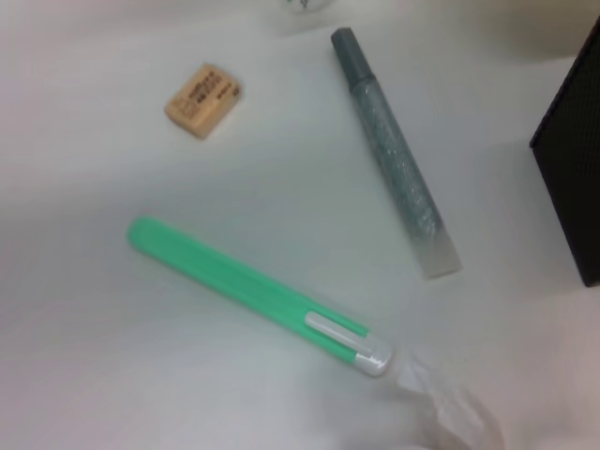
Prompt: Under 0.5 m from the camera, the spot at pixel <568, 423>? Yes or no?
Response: yes

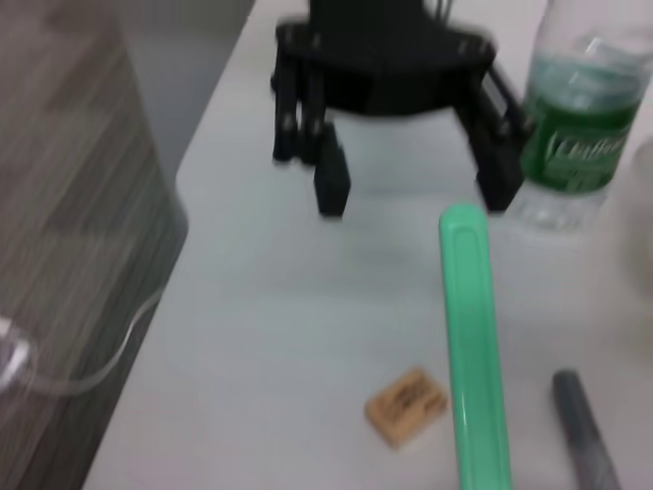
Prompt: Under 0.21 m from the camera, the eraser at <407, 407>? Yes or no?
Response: no

